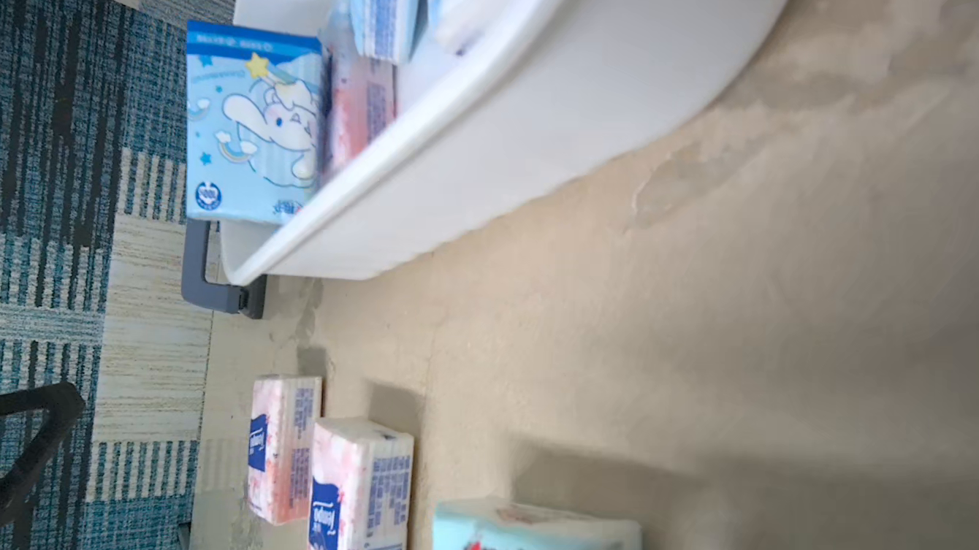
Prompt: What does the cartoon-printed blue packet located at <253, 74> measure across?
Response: Around 5 cm

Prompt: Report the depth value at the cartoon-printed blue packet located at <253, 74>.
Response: Around 21 cm

